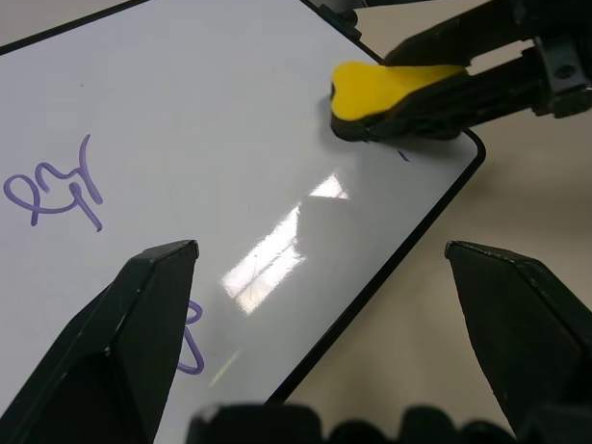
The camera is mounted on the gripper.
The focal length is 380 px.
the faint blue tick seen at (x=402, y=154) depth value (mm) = 204
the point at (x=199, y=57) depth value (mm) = 212
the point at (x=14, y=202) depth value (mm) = 154
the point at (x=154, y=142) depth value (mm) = 180
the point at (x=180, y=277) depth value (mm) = 89
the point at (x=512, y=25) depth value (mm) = 166
